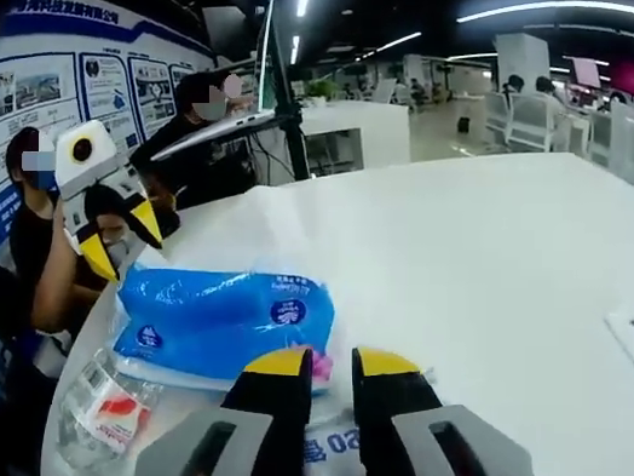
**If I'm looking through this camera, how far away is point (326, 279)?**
~0.25 m.

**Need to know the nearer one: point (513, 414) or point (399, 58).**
Point (513, 414).

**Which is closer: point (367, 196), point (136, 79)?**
Point (367, 196).

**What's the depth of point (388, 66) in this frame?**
~4.24 m.

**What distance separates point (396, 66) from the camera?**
~4.21 m.

